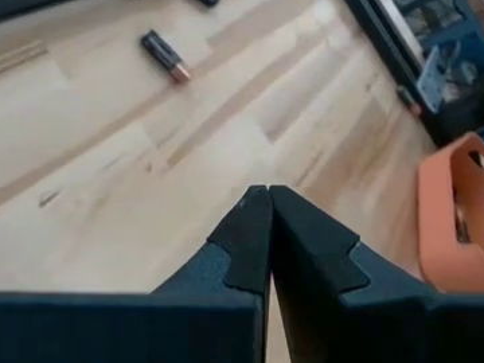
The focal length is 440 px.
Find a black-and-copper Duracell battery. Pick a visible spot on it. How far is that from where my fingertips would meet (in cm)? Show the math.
Where the fingertips would meet: pixel (274, 207), depth ≈ 11.0 cm
Black-and-copper Duracell battery: pixel (160, 51), depth ≈ 34.4 cm
Ahead = object depth − fingertip depth = 34.4 − 11.0 = 23.4 cm
Right of the fingertips ≈ -6.8 cm
Down from the fingertips ≈ -8.2 cm
Straight-line distance = √(ahead² + right² + down²) = √(23.4² + (-6.8)² + (-8.2)²) = 25.7 cm
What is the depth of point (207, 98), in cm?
37.2
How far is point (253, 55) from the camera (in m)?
0.440
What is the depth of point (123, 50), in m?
0.329
